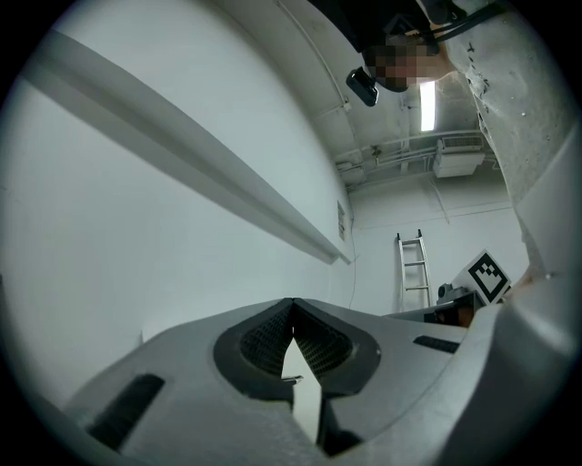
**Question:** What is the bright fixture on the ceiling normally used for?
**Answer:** It is used to light up the room.

**Question:** Give me the range from the camera to the ladder @ x=414, y=270. I need it in feet. A rough figure will do.
**Answer:** 6 feet.

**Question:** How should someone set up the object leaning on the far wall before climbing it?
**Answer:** Steady it on firm, level ground.

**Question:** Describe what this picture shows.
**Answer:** A fisheye view looks past a gripper with dark ridged jaws into a white-walled room, with a person partly visible at the top, a ladder by the far wall and a black-and-white square marker on the right.

